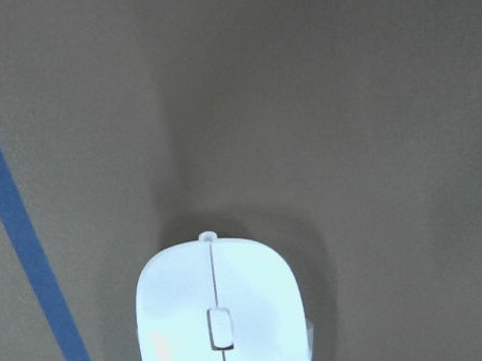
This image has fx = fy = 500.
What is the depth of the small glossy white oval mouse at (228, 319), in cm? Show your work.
Physical span ≈ 5.7 cm
Edge pixels: (137, 319), (305, 319)
Apparent span = 305 - 137 = 168 px
Depth = focal length · physical span / apparent span = 500 · 5.7 / 168 = 17.0 cm
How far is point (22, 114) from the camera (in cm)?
16.2
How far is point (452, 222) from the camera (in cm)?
17.9
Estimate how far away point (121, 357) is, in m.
0.209
